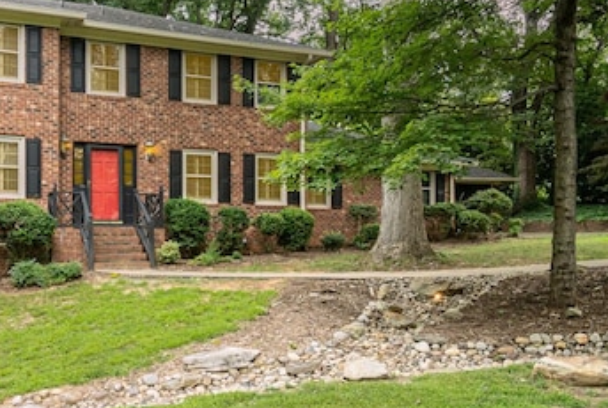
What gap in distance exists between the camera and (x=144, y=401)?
18.1 feet

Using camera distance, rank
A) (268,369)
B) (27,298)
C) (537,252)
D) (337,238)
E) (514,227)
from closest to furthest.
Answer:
(268,369)
(27,298)
(537,252)
(337,238)
(514,227)

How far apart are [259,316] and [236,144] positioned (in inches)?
289

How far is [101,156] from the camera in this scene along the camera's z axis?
42.6ft

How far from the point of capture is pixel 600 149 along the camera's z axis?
74.4ft

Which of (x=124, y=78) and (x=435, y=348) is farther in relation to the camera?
(x=124, y=78)

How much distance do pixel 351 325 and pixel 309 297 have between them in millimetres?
1301

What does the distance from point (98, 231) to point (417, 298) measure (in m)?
7.15

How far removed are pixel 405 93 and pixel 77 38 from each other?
29.4ft

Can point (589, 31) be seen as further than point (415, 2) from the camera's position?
Yes

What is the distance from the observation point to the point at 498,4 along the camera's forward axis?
7284mm

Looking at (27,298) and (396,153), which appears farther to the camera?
(27,298)

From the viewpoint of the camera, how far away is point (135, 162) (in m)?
13.3

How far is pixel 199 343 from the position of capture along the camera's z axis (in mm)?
6917

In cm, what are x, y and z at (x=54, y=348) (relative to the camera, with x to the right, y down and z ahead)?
(-320, 185, 700)

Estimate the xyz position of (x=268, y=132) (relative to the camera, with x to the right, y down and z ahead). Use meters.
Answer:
(-0.96, -1.86, 14.87)

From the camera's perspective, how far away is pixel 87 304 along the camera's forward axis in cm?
851

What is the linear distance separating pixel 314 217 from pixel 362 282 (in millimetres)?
5930

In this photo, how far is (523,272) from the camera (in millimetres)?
9596

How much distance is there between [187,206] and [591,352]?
352 inches

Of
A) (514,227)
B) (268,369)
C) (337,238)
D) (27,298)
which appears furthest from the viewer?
(514,227)

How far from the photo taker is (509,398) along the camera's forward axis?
457 cm

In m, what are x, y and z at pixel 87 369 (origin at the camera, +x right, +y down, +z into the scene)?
(-2.48, 1.90, 6.28)
